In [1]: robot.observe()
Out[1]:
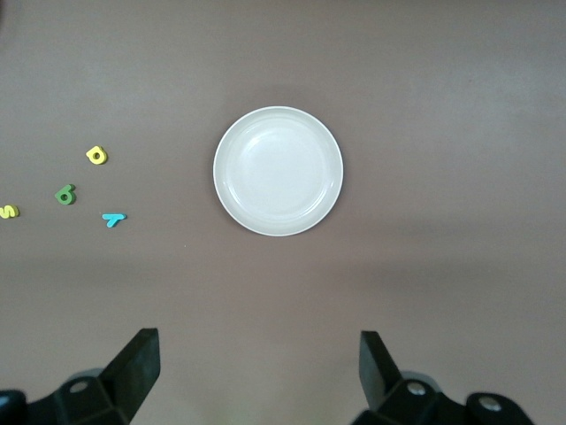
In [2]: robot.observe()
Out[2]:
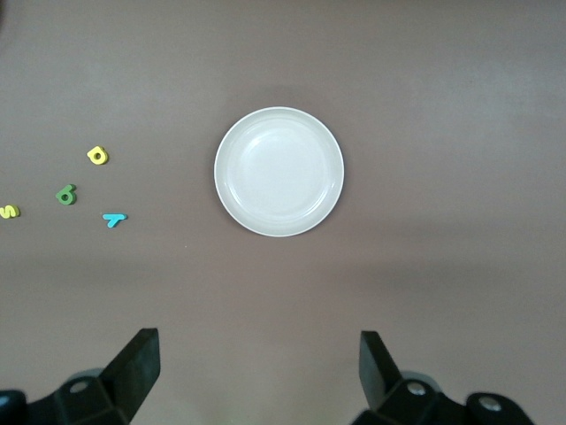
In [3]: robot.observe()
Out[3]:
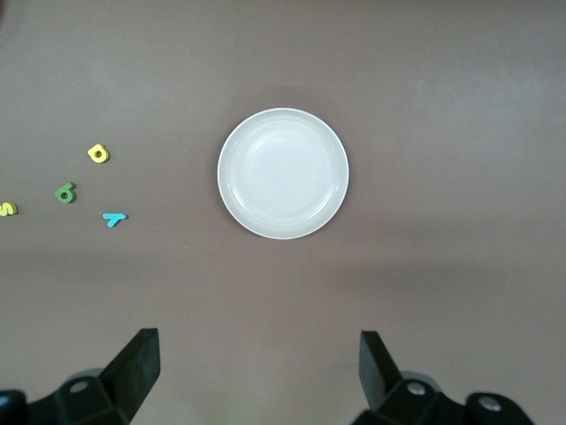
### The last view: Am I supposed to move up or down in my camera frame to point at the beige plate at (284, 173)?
Up

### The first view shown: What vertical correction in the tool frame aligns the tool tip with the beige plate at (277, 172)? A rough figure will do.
Up by 81 mm

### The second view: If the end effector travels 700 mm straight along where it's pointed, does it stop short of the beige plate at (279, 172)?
No

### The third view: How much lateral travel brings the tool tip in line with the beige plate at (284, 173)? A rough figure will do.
Right by 13 mm

